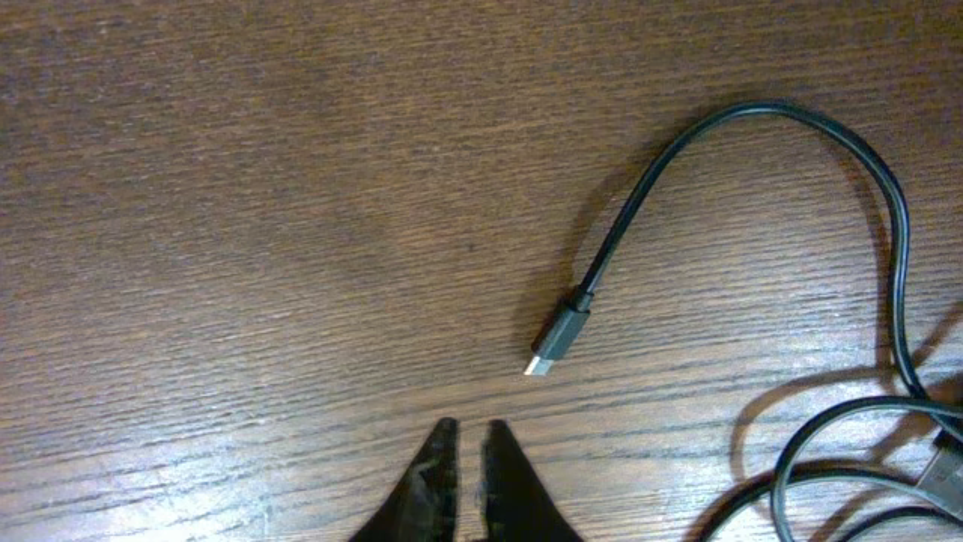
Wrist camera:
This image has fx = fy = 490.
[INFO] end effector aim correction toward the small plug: right 21 millimeters, then up 0 millimeters
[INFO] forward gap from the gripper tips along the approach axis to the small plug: 40 millimeters
